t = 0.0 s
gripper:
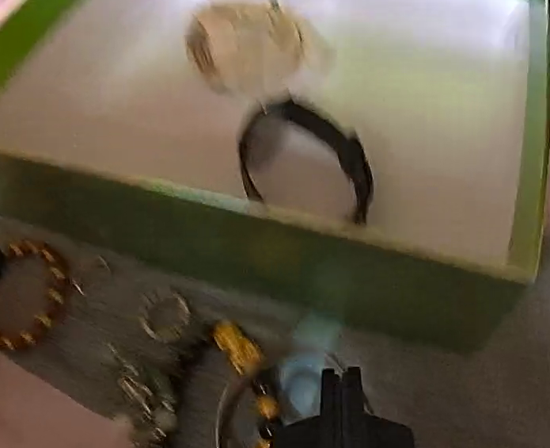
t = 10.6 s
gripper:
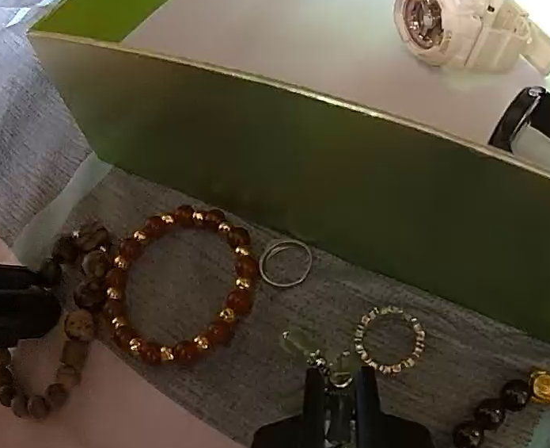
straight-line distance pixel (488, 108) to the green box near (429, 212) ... 10.3 cm
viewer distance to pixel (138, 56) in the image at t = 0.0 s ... 29.3 cm
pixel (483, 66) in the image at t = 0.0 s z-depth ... 24.9 cm
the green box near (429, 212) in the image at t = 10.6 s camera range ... 11.4 cm
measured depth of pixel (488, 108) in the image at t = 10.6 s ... 19.0 cm
